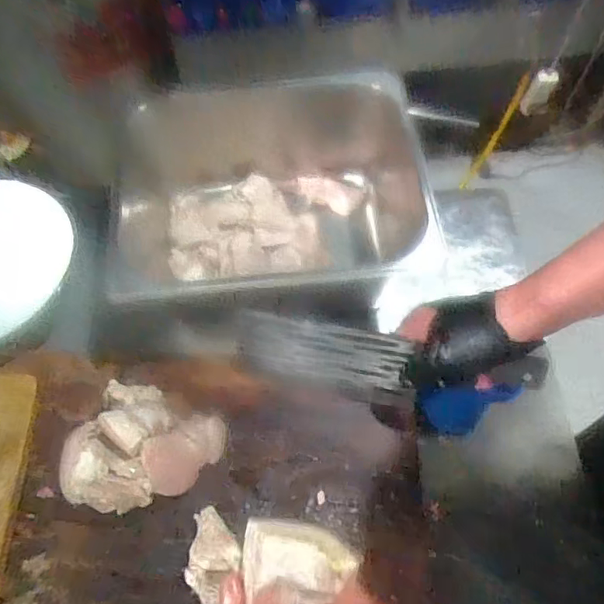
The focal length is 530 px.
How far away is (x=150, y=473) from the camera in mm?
455

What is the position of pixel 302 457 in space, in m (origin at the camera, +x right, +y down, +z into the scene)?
(0.000, 0.157, 0.533)

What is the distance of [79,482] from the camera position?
0.44m

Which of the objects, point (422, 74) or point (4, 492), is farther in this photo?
point (422, 74)

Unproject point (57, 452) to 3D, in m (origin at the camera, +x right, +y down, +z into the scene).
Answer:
(-0.248, 0.152, 0.536)

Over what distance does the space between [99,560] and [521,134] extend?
1.82 meters

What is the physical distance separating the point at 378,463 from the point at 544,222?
6.273 feet

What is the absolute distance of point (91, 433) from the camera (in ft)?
1.48

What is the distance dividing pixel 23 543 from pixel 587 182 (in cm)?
218.8

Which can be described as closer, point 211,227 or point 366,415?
point 366,415

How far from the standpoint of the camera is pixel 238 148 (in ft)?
2.38

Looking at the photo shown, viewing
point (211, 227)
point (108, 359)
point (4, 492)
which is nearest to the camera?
point (4, 492)

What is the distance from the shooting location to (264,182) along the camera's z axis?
2.291 feet

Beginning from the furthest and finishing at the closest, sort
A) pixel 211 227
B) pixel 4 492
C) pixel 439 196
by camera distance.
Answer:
1. pixel 439 196
2. pixel 211 227
3. pixel 4 492

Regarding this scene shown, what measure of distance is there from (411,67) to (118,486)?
142.4 cm

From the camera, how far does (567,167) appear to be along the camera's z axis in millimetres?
2017

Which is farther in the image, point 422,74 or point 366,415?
point 422,74

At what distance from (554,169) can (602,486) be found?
5.744 ft

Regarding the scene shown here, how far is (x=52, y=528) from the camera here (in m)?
0.50

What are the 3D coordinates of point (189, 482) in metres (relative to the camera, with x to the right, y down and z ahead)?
(-0.102, 0.164, 0.480)

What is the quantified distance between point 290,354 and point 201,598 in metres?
0.23

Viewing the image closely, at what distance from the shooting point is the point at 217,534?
1.513 ft

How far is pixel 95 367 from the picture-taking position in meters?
0.58
